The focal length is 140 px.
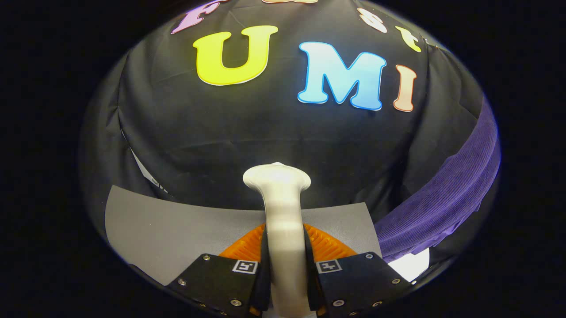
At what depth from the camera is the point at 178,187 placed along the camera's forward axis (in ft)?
2.062

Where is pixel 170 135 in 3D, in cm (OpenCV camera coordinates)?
(-51.8, -14.9, 47.8)

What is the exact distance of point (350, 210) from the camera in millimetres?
179

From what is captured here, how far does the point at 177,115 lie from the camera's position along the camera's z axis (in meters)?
0.443

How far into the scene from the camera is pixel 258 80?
1.494ft

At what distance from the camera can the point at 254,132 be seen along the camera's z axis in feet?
1.960

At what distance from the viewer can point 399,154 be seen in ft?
2.552

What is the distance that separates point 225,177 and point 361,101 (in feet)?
2.528

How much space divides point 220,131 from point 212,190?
1.212 feet

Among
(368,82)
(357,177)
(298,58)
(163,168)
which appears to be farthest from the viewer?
(357,177)

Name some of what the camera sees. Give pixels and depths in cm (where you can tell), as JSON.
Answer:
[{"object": "white garment steamer", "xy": [283, 207], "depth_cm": 13.4}, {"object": "purple ribbed garment", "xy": [446, 194]}, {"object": "black cloth wall", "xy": [265, 132], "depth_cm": 60.5}, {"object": "grey tabletop", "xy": [177, 225], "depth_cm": 13.6}]

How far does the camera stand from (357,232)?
0.151 m

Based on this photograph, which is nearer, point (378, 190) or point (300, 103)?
point (300, 103)

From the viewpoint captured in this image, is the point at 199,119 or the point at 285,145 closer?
the point at 199,119

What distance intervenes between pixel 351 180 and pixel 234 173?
70.8 cm

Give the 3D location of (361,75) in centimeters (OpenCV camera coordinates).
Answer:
(31.3, -42.7, 43.3)

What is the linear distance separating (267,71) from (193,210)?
54.9 cm

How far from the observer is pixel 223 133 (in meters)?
0.572
